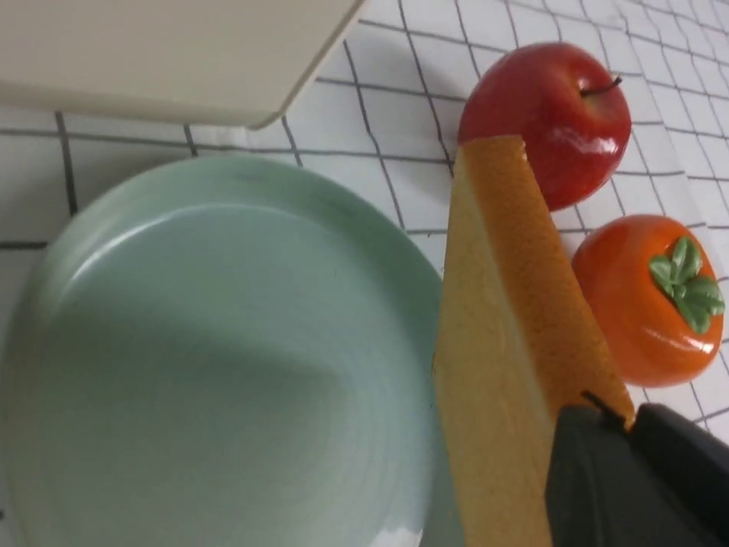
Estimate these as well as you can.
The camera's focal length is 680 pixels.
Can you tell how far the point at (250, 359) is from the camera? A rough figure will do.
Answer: 26 centimetres
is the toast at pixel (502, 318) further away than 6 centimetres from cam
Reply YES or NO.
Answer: YES
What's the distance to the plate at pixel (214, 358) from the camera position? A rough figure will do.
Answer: 25 centimetres
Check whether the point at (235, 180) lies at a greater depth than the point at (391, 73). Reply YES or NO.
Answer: NO
